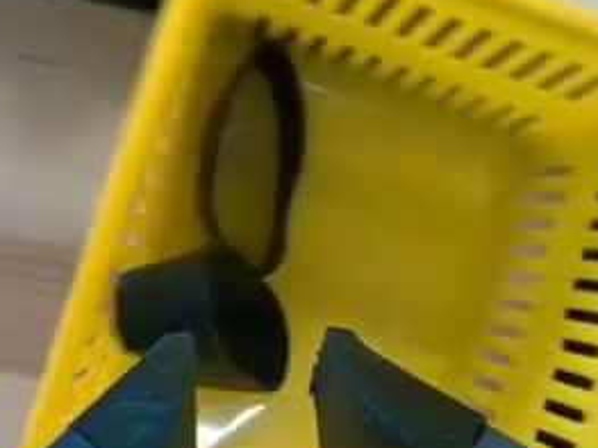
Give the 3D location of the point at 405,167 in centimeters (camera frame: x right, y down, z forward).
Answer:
(2.7, -1.5, 20.0)

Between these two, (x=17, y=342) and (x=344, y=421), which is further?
(x=17, y=342)

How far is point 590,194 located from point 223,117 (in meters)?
0.09

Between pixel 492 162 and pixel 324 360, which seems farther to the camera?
pixel 492 162

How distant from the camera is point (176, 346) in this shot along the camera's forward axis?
9.3 centimetres

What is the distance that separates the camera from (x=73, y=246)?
0.18m

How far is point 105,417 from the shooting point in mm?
72

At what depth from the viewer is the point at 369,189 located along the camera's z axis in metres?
0.20

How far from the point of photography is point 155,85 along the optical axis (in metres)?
0.13

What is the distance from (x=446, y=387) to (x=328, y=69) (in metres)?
0.09

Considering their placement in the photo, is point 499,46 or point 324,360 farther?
point 499,46

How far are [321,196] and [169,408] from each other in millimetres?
124

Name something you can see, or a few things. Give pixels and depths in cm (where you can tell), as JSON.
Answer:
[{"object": "yellow basket", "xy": [592, 260], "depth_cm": 18.0}, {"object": "thin black rubber band", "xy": [255, 146]}]

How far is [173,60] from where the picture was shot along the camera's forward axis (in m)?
0.13

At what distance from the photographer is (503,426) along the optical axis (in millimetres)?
188

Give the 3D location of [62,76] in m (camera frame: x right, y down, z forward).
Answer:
(-0.060, -0.038, 0.182)

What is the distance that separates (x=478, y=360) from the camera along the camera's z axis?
202 millimetres

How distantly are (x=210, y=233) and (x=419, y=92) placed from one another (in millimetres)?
65
